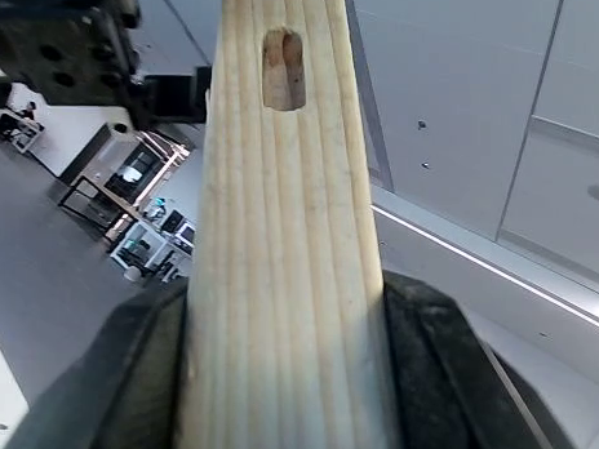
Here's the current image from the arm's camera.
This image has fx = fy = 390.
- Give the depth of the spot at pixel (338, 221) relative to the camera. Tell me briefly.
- About 9.0 cm from the camera.
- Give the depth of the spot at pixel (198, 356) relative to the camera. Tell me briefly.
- About 7.7 cm from the camera.
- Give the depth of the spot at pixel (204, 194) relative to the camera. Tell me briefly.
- About 9.6 cm from the camera.
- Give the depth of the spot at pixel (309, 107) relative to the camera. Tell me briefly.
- About 10.5 cm from the camera.
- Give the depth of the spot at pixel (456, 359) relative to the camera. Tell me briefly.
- About 6.0 cm from the camera.
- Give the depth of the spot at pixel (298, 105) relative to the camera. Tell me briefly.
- About 11.0 cm from the camera.
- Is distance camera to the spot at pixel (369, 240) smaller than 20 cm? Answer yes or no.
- Yes.
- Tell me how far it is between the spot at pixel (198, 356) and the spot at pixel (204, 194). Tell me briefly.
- About 3.8 cm apart.
